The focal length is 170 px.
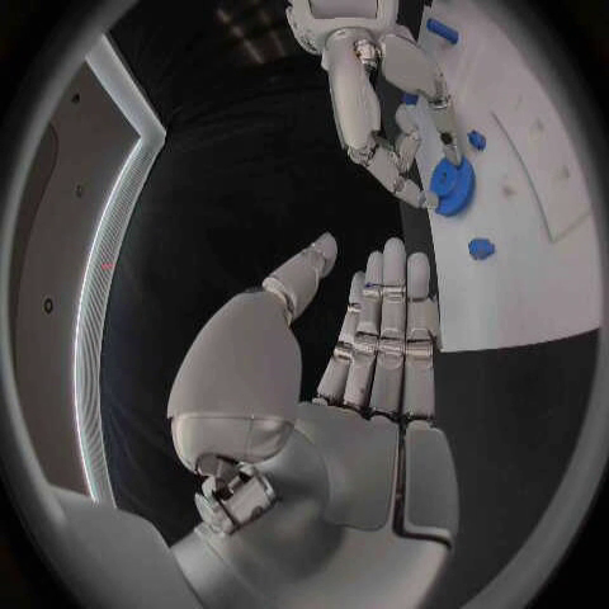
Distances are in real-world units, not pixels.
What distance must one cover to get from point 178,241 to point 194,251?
0.433ft

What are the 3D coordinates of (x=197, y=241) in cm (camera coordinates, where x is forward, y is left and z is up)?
(66.8, 50.1, 23.1)

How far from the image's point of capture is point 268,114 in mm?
819

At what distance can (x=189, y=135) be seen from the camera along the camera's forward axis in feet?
2.88

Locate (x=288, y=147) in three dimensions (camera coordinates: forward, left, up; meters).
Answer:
(0.762, 0.100, 0.666)

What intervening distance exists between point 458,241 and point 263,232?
0.67 meters

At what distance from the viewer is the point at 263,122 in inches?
31.93

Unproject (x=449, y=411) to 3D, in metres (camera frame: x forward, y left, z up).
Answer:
(0.163, -0.188, -0.113)

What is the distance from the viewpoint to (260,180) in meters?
0.73

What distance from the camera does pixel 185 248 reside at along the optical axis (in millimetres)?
658

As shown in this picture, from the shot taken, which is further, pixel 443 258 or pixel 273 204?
pixel 273 204

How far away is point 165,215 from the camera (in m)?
0.71

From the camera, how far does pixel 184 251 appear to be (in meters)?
0.65

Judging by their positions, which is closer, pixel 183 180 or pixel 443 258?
pixel 443 258

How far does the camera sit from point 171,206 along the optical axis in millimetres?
730

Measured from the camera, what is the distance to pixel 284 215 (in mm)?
695

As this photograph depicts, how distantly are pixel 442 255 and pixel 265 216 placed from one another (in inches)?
26.55

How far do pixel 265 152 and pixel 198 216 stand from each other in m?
0.44

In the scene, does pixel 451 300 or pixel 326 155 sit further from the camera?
pixel 326 155

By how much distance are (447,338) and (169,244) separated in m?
1.03

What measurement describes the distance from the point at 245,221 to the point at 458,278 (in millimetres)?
751
